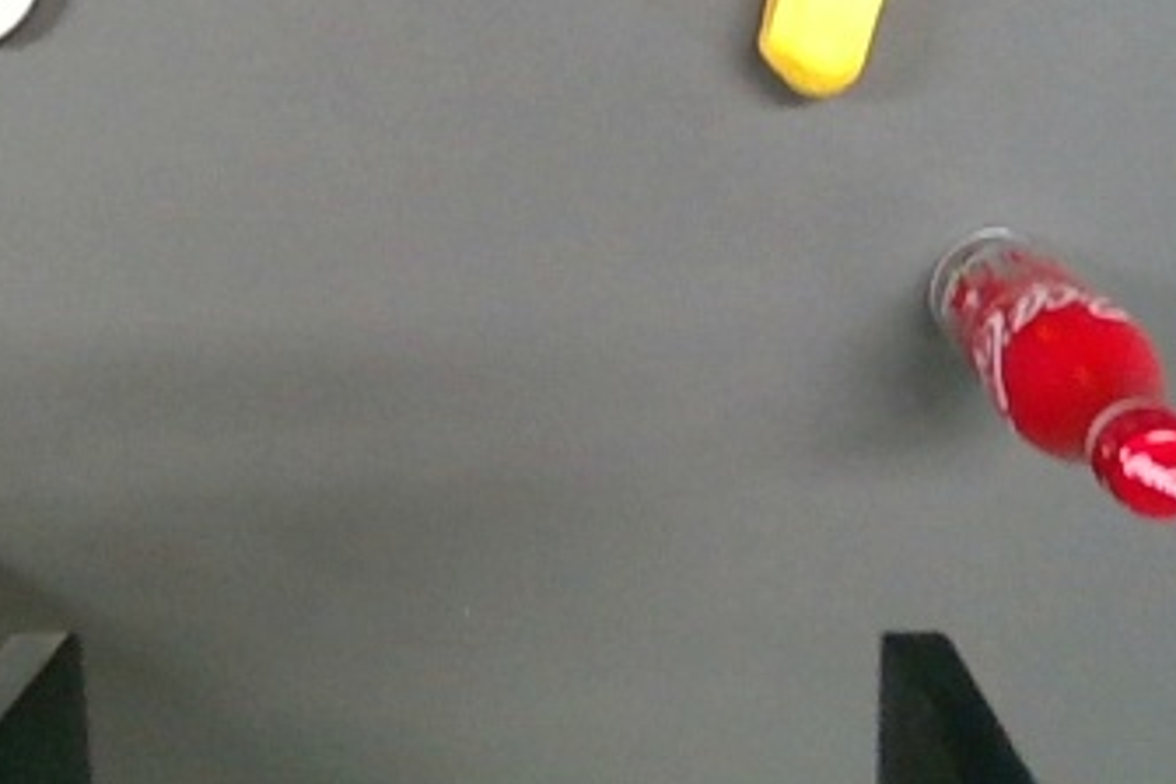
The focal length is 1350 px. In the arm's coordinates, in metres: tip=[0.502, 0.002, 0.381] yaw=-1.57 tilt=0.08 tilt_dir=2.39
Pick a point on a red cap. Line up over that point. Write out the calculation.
Red cap: pixel (1146, 456)
Where the gripper would land: (585, 149)
Gap right in the picture ≈ 0.156 m
Gap up in the picture ≈ -0.058 m
Picture right, in the arm's axes = (cos(yaw), sin(yaw)) = (cos(-1.57), sin(-1.57)) = (0.001, -1.000)
Picture up, in the arm's axes = (-sin(yaw), cos(yaw)) = (1.000, 0.001)
Move = gap right · picture right + gap up · picture up = 0.156 · (0.001, -1.000) + (-0.058) · (1.000, 0.001) = (-0.058, -0.156) m
Target = tip + move = (0.502, 0.002) + (-0.058, -0.156) = (0.444, -0.154) m
Distance to move = √((-0.058)² + (-0.156)²) = 0.166 m
Lined up already (within 0.02 m)? 0.166 ≥ 0.02, so no
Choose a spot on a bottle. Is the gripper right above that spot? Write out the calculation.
Bottle: pixel (1069, 369)
Where the gripper would land: (585, 149)
Gap right in the picture ≈ 0.150 m
Gap up in the picture ≈ -0.049 m
Picture right, in the arm's axes = (cos(yaw), sin(yaw)) = (cos(-1.57), sin(-1.57)) = (0.001, -1.000)
Picture up, in the arm's axes = (-sin(yaw), cos(yaw)) = (1.000, 0.001)
Move = gap right · picture right + gap up · picture up = 0.150 · (0.001, -1.000) + (-0.049) · (1.000, 0.001) = (-0.049, -0.150) m
Target = tip + move = (0.502, 0.002) + (-0.049, -0.150) = (0.453, -0.148) m
Distance to move = √((-0.049)² + (-0.150)²) = 0.158 m
Lined up (within 0.02 m)? 0.158 ≥ 0.02, so no
